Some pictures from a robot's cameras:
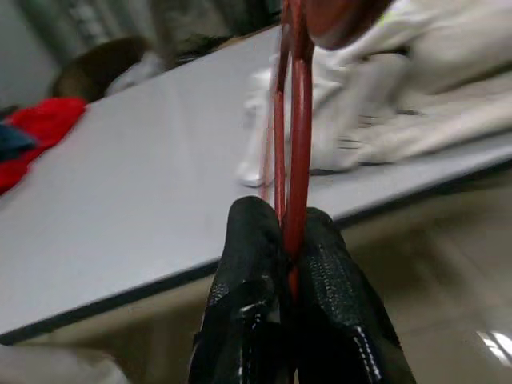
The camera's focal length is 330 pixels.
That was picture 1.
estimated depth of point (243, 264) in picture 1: 6.3 centimetres.
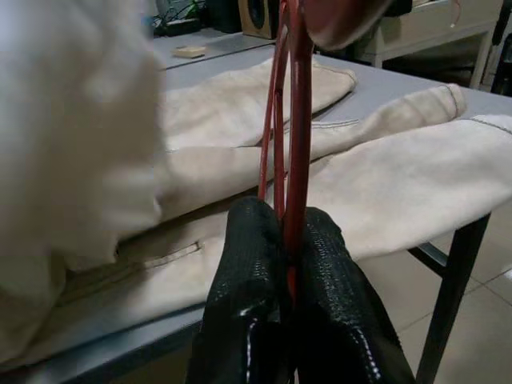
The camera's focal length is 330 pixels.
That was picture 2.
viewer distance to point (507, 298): 93.9 centimetres.
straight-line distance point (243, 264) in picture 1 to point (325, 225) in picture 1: 2.4 centimetres.
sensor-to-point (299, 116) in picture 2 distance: 6.4 centimetres.
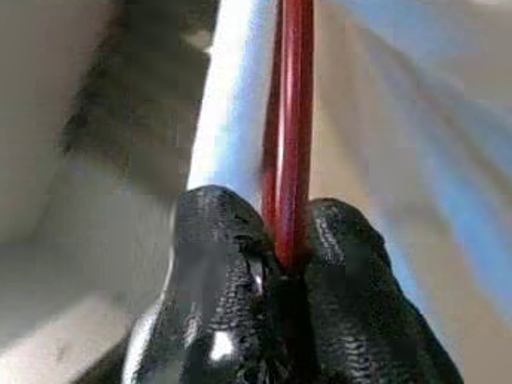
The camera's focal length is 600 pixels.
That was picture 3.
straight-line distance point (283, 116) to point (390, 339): 4.1 centimetres.
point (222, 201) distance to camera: 8.4 centimetres.
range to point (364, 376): 6.3 centimetres.
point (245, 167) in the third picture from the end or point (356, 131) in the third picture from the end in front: Point (356, 131) in the third picture from the end.
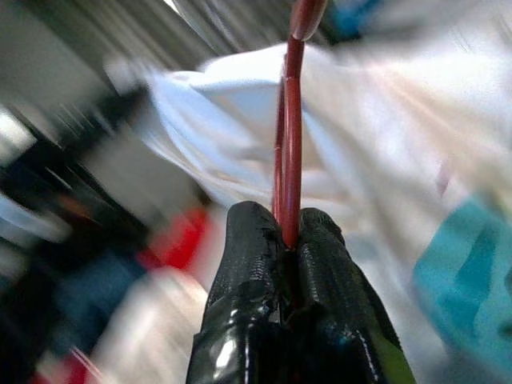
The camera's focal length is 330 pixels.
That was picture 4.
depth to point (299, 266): 7.2 centimetres.
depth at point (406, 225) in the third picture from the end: 18.6 centimetres.
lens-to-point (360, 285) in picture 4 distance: 6.5 centimetres.
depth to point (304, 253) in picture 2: 7.1 centimetres.
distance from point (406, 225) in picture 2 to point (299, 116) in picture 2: 14.9 centimetres.
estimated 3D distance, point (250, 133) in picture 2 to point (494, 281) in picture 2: 103.9 centimetres.
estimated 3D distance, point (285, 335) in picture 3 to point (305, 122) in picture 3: 4.0 centimetres.
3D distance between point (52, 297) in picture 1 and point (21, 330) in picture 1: 2.6 centimetres.
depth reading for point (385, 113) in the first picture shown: 21.7 centimetres.
